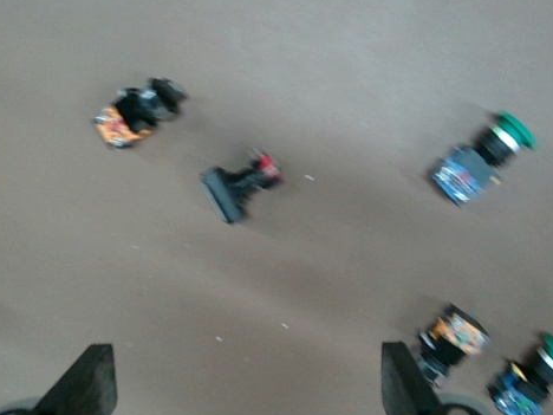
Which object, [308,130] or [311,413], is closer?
[308,130]

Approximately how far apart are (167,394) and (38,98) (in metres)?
0.321

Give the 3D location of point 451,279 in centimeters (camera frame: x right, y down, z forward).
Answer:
(15.9, 6.5, 41.5)

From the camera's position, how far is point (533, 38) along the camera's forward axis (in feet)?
1.199

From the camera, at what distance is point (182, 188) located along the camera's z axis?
16.81 inches

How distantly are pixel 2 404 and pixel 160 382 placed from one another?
189 mm

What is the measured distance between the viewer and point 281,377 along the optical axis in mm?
456

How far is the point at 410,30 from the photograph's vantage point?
37.5 centimetres

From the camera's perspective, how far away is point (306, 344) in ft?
1.462

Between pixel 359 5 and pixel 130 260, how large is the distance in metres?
0.315

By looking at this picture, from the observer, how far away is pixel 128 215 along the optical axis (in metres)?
0.439

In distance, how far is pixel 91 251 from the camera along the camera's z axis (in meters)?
0.452

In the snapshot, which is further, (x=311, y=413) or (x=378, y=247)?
(x=311, y=413)

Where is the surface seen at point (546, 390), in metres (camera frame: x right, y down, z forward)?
(0.237, 0.161, 0.402)

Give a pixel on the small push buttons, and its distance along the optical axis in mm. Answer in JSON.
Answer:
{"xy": [461, 339], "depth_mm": 400}

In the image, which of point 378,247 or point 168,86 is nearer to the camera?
point 168,86

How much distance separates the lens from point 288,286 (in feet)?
1.428

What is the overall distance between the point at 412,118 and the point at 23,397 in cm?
49.8
